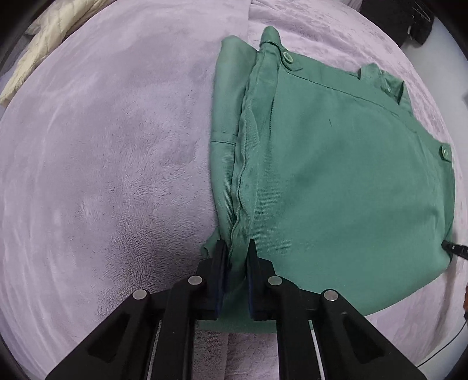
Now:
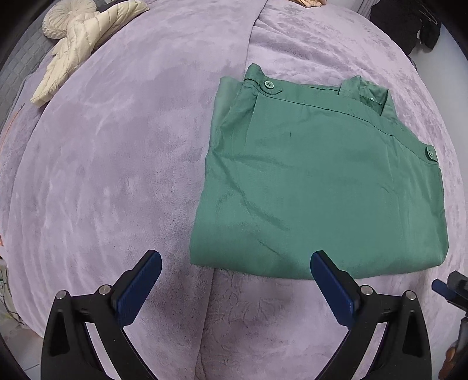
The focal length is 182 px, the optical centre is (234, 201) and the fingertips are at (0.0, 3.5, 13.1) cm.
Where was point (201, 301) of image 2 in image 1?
[217, 370]
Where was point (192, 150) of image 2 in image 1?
[181, 145]
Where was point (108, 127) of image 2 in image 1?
[61, 119]
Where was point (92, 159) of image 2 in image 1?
[42, 166]
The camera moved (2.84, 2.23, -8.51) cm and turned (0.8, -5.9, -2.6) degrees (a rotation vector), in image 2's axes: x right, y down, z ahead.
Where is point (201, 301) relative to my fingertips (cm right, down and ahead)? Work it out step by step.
In image 1: (217, 370)
Lens distortion: too large to triangulate
Estimated depth ≈ 18.5 cm
Right of the camera ≈ -3.8 cm
Down from the camera ≈ 11.6 cm
Offset = (right, down, depth) − fingertips = (-3.8, 11.6, 18.5) − (0.0, 3.5, 13.1) = (-3.8, 8.1, 5.4) cm
Is that point where the fingertips would close? no
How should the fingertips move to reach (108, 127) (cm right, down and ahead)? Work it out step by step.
In image 1: (61, 119)
Lens distortion: too large to triangulate
Estimated depth ≈ 21.0 cm
Right of the camera ≈ -19.2 cm
Down from the camera ≈ -11.2 cm
Offset = (right, down, depth) − fingertips = (-19.2, -11.2, 21.0) − (0.0, 3.5, 13.1) = (-19.2, -14.7, 7.9) cm
Is that point where the fingertips would close? no
